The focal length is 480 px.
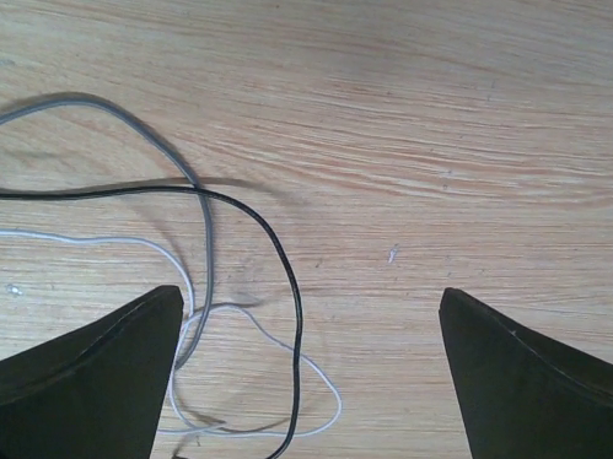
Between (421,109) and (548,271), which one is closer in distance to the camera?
(421,109)

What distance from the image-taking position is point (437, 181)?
0.724 feet

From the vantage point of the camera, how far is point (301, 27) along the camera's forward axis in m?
0.193

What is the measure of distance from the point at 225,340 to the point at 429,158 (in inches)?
5.16

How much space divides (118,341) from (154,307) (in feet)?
0.071

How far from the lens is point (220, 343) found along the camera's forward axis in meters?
0.239

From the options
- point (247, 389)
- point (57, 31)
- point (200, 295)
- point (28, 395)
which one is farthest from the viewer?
point (247, 389)

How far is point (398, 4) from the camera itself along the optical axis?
7.61 inches

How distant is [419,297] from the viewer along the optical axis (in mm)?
241

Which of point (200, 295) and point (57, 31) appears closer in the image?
point (57, 31)

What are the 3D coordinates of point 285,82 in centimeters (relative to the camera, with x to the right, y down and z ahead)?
(-0.8, -6.0, 20.0)

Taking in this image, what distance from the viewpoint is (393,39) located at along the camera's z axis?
0.198m

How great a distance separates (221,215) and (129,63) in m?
0.071

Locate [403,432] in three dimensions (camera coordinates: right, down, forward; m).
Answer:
(0.056, 0.117, 0.272)

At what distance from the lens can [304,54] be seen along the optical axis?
0.645 ft

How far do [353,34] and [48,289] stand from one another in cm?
17.4

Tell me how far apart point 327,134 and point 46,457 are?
160mm

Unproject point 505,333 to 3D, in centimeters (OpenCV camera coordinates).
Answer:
(4.2, 2.2, 10.0)

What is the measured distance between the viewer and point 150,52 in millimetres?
191

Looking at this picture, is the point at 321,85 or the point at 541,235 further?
the point at 541,235

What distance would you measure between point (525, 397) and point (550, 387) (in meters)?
0.011

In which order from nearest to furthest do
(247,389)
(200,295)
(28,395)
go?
1. (28,395)
2. (200,295)
3. (247,389)

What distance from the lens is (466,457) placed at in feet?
0.932
